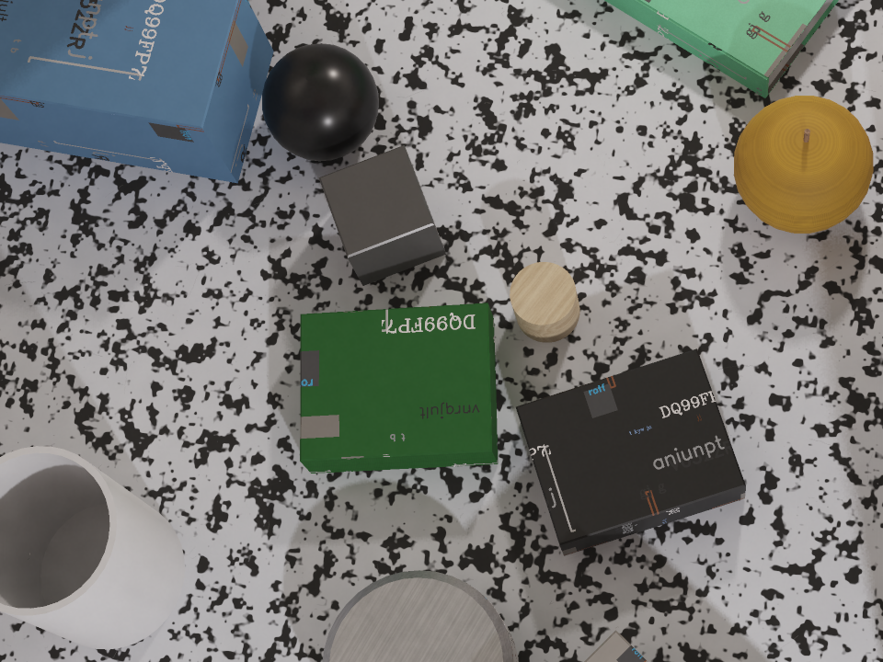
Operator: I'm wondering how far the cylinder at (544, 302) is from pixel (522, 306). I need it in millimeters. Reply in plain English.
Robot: Pixel (522, 306) and the cylinder at (544, 302) sit about 10mm from each other.
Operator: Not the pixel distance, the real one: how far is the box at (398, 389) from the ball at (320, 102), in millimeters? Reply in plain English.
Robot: Going straight from the box at (398, 389) to the ball at (320, 102) covers 141mm.
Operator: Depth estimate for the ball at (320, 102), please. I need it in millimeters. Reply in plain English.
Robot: Relative to the camera, the ball at (320, 102) sits at a depth of 882mm.
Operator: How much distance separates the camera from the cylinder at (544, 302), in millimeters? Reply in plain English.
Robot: From the viewpoint of this photo, the cylinder at (544, 302) is 865mm away.
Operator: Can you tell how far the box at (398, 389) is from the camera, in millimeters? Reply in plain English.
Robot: Looking through the camera, the box at (398, 389) is about 864mm away.
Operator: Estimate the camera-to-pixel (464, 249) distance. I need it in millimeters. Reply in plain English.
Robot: Pixel (464, 249) appears at a camera distance of 908mm.
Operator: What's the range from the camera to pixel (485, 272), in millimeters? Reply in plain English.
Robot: Measured from the camera, pixel (485, 272) is 903mm away.
